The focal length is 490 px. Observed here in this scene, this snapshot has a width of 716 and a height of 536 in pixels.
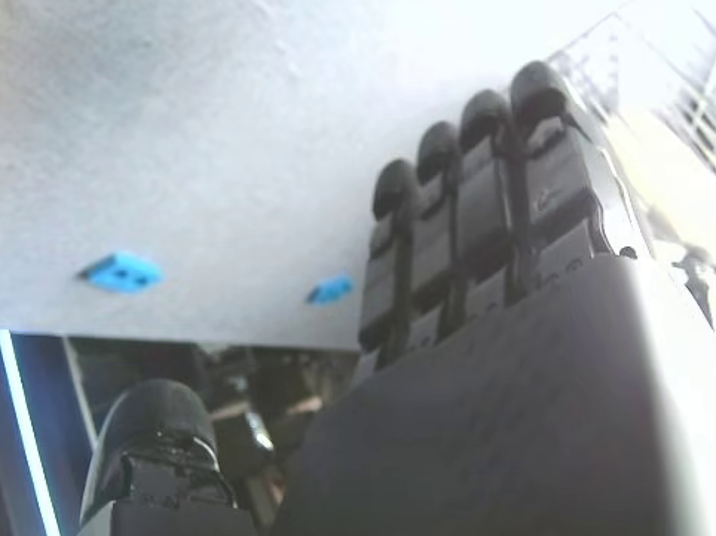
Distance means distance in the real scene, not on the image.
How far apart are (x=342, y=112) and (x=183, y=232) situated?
137 mm

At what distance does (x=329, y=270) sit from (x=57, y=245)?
0.268 meters

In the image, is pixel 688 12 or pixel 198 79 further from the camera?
pixel 688 12

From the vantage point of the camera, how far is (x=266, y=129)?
11.40 inches

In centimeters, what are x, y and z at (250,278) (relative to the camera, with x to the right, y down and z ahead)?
(-9.6, 0.9, 45.6)

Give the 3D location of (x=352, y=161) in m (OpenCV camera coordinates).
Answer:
(-0.003, -0.077, 0.356)

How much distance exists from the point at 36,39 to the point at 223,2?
0.228 feet

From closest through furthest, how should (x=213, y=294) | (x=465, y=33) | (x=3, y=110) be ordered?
1. (x=3, y=110)
2. (x=465, y=33)
3. (x=213, y=294)

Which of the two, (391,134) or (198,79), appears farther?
(391,134)

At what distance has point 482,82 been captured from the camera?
13.20 inches

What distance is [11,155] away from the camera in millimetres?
231

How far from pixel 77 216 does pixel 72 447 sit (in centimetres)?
41.1

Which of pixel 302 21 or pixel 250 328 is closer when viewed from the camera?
pixel 302 21

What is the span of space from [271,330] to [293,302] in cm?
7.2

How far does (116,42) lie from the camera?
0.205 metres

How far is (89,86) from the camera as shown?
218mm

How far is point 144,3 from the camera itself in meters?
0.195

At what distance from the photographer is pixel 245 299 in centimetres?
49.6

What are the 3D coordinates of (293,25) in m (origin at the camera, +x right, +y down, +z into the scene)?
(-0.030, -0.113, 0.233)

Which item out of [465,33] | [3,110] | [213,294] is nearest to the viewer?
[3,110]

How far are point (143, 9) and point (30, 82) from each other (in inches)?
2.10

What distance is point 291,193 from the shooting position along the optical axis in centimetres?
36.1

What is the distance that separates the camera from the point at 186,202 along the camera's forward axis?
0.319 m
